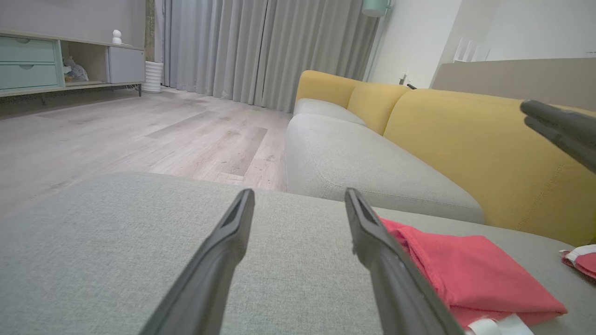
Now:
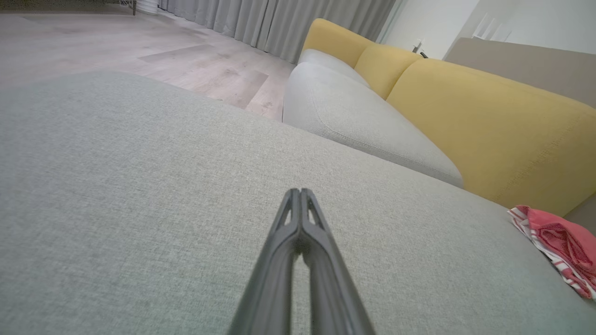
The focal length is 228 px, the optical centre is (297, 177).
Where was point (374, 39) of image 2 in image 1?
[361, 77]
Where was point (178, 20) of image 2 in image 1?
[180, 93]
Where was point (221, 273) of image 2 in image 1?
out of view
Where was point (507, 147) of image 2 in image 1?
[519, 168]
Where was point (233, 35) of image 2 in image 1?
[232, 98]
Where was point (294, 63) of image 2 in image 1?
[290, 113]
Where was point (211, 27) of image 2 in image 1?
[211, 94]
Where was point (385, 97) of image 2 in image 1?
[382, 133]
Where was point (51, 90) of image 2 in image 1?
[48, 216]
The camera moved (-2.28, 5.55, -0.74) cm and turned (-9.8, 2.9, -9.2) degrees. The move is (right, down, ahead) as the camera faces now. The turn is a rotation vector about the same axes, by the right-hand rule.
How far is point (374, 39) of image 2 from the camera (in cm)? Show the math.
Same point in image 1: (361, 77)
Lens distortion: small
Corrected for the turn = (361, 77) rotated by (9.8, -2.9, 9.2) degrees = (374, 40)
Parallax in y = 40 − 39 = 1 px, too small to triangulate
Depth by eye ≈ 322.6 cm
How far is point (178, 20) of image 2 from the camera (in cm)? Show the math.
Same point in image 1: (180, 93)
Lens distortion: small
Corrected for the turn = (180, 93) rotated by (9.8, -2.9, 9.2) degrees = (174, 21)
Parallax in x = 174 − 178 = -4 px, too small to triangulate
Depth by eye ≈ 280.7 cm
